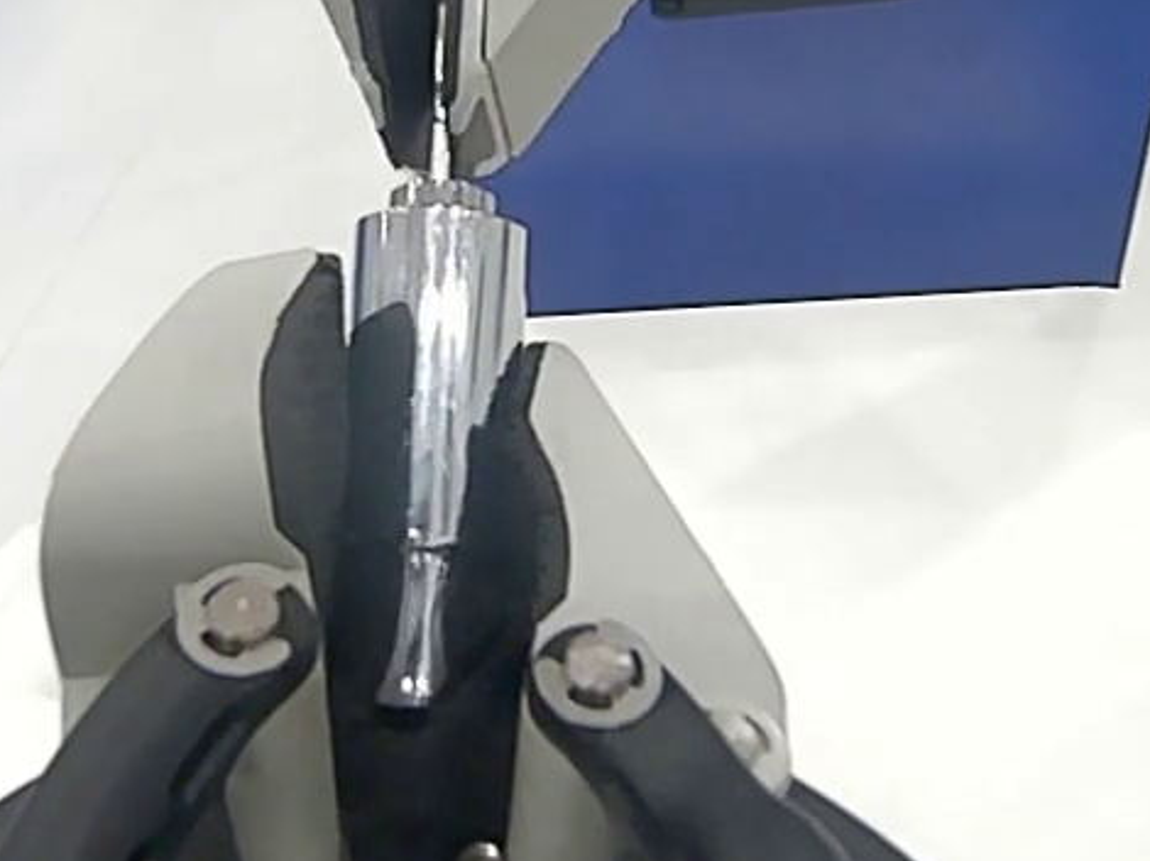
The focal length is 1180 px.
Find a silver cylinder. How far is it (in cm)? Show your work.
Location: (431, 253)
Opposite edges: (439, 179), (439, 688)
Size in the image = 688 − 179 = 509 px
Real size ≈ 5.1 cm
Distance from the camera = focal length × real size / size in the image = 1180 × 5.1 / 509 = 11.8 cm
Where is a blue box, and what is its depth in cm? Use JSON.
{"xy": [899, 55], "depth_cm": 63.6}
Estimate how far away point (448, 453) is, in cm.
11.3
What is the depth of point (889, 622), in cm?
47.9
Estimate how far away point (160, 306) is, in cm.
187.6
